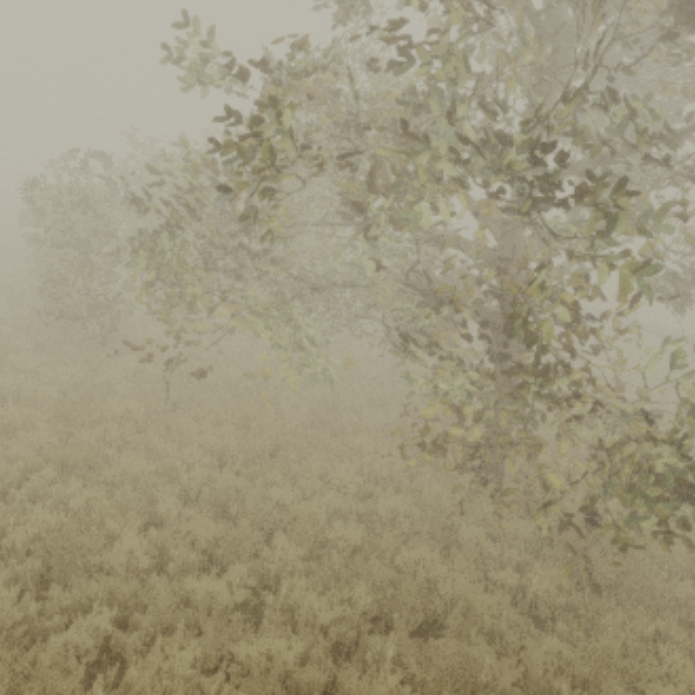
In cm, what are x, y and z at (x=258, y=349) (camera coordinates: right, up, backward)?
(-240, 4, -1761)

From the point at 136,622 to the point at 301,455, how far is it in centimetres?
499

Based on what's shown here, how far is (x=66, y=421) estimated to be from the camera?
11.4m

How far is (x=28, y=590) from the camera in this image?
7.32 m

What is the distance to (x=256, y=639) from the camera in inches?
270

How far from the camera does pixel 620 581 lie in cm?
950

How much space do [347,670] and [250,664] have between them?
44.2 inches

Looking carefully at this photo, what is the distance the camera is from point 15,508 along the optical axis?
321 inches

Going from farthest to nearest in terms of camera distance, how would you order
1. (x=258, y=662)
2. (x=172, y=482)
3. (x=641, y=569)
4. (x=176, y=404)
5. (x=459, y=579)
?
(x=176, y=404), (x=172, y=482), (x=641, y=569), (x=459, y=579), (x=258, y=662)

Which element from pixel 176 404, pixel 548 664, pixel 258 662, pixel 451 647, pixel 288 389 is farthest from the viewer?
pixel 288 389

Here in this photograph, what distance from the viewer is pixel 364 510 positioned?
404 inches

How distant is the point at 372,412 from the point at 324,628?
6538 mm

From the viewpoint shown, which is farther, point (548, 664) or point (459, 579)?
point (459, 579)

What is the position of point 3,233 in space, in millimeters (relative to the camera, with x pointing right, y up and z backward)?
(-15527, 5129, -28419)

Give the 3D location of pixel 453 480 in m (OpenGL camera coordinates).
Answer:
(1.55, -1.96, -11.20)

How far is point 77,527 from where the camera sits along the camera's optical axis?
24.5 feet

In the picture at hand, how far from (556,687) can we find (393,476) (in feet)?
14.3

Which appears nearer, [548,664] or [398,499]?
[548,664]

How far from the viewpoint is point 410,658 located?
23.0 ft

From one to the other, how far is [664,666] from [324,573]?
3553 mm

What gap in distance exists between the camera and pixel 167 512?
8.74 meters

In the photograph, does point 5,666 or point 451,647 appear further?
point 451,647

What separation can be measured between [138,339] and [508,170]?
12.5 meters
